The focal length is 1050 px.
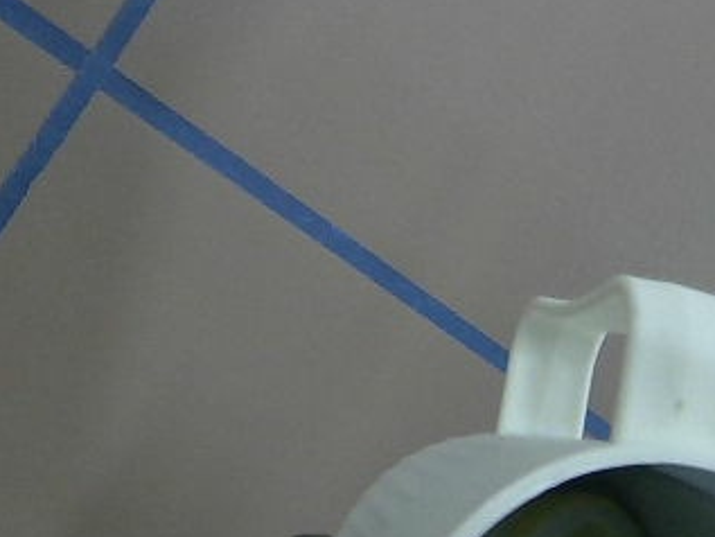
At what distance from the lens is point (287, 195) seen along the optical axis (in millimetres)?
423

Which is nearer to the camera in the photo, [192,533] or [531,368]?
[531,368]

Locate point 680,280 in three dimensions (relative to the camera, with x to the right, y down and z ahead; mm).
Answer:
(163, 6, 547)

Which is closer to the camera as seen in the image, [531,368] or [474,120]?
[531,368]

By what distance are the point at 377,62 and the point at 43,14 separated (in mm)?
139

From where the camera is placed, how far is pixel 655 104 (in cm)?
51.3

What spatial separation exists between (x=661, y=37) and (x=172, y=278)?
0.266 m

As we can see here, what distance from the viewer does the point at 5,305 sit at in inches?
14.75

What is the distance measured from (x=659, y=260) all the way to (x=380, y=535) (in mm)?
353

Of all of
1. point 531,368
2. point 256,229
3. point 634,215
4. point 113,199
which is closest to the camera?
point 531,368

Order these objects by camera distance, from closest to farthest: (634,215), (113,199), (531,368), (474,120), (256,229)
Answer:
(531,368), (113,199), (256,229), (474,120), (634,215)

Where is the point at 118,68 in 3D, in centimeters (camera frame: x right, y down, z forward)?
(-8.8, -7.3, 37.7)

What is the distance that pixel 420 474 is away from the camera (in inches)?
9.12

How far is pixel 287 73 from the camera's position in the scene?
41.1 cm

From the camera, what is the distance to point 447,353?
481mm

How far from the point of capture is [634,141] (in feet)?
1.680

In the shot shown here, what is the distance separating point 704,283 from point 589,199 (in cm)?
9.5

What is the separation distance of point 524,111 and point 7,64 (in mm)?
230

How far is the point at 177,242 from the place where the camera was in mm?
403

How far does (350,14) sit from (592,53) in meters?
0.129

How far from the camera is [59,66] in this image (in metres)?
0.365

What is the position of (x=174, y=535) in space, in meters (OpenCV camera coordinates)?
(-0.074, 0.108, 0.430)
